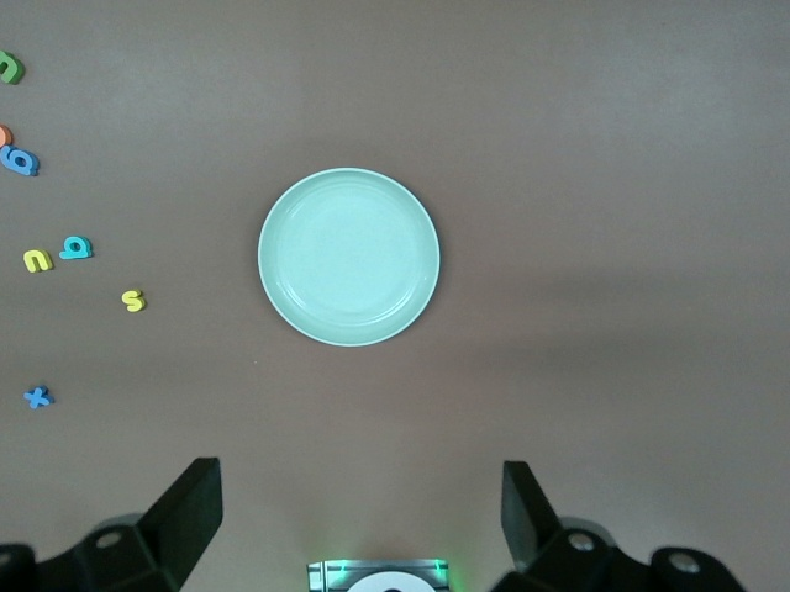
> From the tips of the fingers, how far is it to the blue plate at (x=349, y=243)? In m, please. No need to be exact.
0.40 metres.
